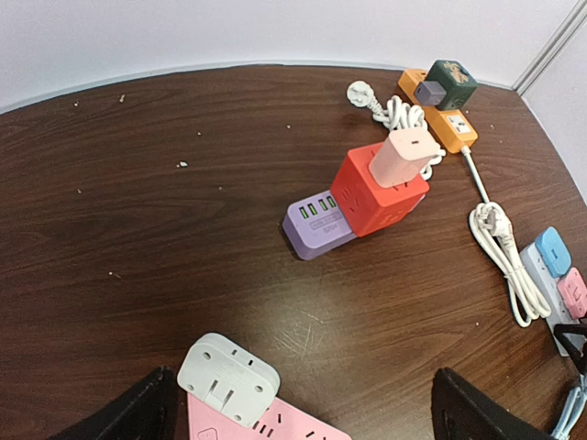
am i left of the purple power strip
yes
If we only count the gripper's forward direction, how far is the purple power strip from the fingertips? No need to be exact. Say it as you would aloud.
twenty centimetres
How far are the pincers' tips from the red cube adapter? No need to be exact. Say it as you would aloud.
eighteen centimetres
